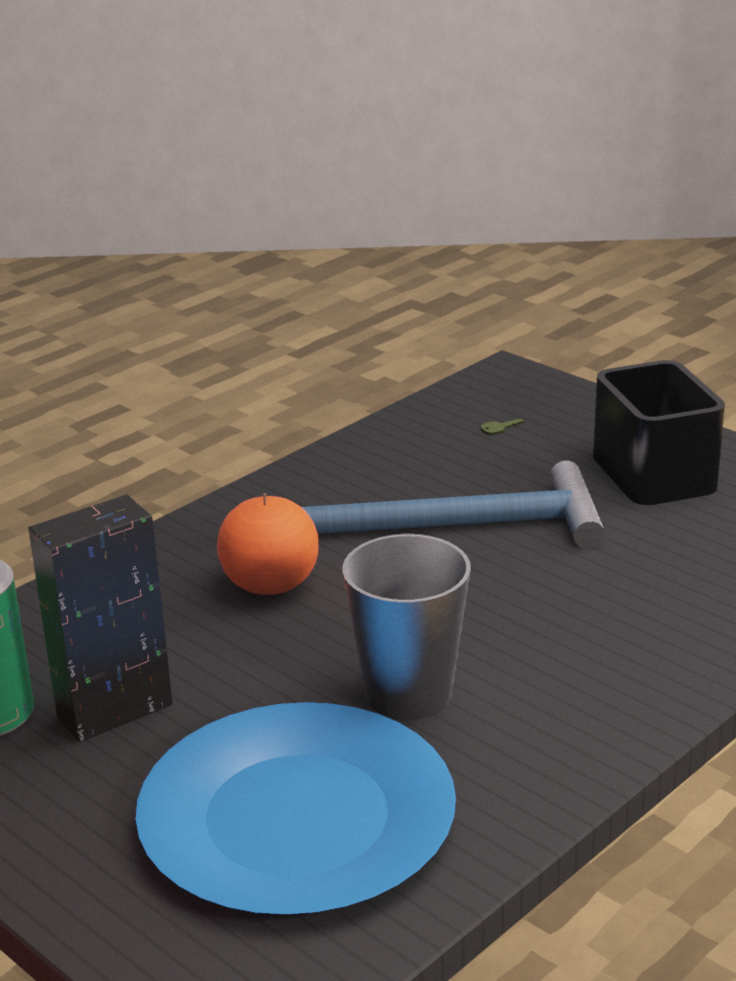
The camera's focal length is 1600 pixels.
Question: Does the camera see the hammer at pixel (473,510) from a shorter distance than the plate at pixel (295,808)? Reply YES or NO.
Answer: NO

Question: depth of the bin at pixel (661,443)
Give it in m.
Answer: 1.40

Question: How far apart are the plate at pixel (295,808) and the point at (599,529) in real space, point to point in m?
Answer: 0.42

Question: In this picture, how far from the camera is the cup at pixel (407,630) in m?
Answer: 1.12

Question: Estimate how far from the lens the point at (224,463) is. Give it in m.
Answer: 3.10

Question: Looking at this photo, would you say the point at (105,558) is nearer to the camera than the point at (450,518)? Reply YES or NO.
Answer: YES

